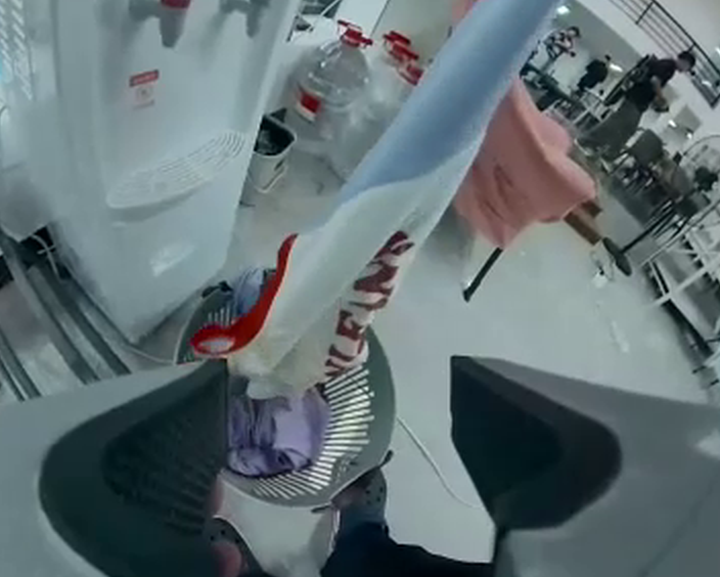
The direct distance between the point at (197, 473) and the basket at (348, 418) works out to 0.54 metres.
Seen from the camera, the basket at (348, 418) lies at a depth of 0.58 metres.
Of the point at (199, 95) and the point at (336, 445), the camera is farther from the point at (336, 445).
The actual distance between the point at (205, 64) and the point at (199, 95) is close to 0.04 metres.
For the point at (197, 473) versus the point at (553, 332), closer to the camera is the point at (197, 473).
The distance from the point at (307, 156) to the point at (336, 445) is 1.03 metres.
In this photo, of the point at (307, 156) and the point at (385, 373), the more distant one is the point at (307, 156).
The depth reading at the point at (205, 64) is 0.27 metres.
